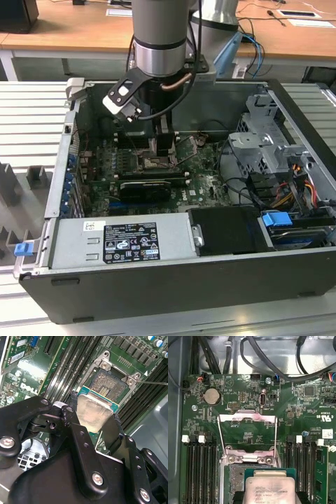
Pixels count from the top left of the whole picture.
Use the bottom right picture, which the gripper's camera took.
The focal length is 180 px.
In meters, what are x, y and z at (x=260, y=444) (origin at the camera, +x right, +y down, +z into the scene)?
(0.011, 0.031, 0.226)

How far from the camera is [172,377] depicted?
22.3 centimetres

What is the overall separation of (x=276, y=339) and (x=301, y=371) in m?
0.056

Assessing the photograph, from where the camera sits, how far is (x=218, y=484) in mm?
227

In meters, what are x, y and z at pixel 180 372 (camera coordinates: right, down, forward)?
(-0.091, -0.061, 0.238)

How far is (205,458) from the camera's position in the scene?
0.230m

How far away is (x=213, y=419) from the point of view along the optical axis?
23.6 centimetres

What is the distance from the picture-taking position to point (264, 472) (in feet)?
0.526

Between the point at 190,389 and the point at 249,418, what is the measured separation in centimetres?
7.9

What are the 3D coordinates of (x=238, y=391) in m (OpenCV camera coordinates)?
(-0.016, -0.036, 0.236)

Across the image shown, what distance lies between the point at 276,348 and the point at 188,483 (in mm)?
211

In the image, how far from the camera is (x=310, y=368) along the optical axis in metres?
0.241

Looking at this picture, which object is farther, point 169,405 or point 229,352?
point 229,352

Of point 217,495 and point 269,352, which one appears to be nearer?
point 217,495

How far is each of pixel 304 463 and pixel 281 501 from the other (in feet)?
0.256

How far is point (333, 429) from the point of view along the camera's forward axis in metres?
0.219

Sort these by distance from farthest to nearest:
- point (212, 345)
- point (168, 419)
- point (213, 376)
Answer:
point (212, 345), point (213, 376), point (168, 419)

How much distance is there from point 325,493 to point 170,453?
0.592 ft

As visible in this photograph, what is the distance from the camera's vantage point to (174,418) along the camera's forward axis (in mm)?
227

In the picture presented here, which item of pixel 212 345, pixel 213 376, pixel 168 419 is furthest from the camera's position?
pixel 212 345

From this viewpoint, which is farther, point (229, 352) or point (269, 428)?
point (229, 352)

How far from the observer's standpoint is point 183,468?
0.232 meters

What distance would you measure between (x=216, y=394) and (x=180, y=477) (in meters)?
0.115
